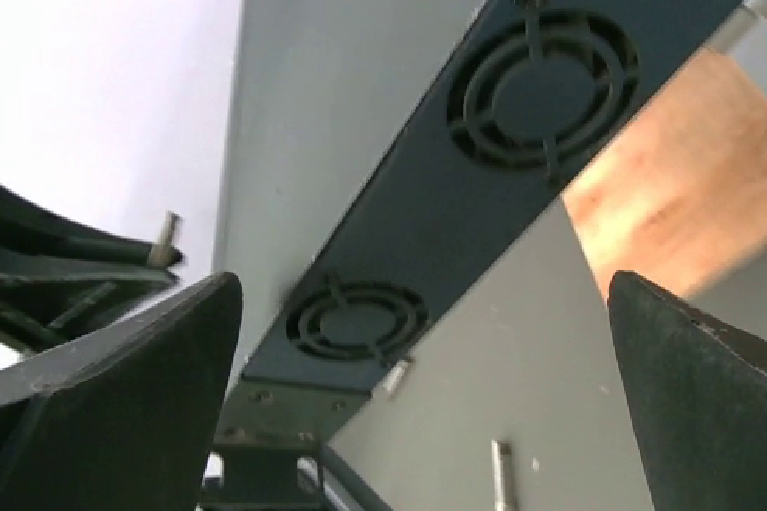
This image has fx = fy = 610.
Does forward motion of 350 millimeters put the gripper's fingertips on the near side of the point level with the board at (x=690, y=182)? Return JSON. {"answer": false}
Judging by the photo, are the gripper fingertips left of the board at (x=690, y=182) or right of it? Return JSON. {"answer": "left"}
